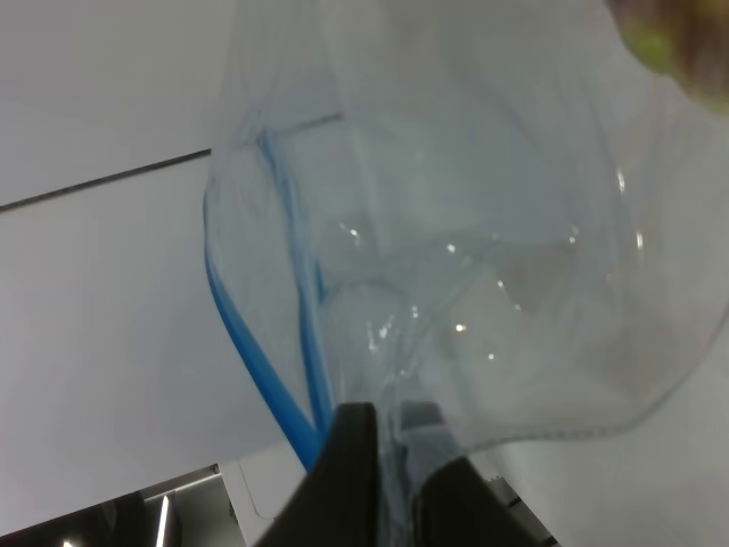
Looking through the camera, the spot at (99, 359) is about 58 cm away.
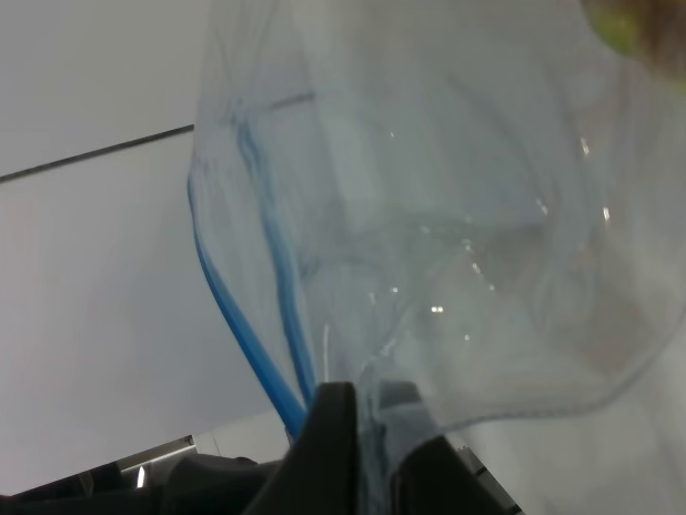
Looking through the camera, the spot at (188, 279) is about 58 cm away.
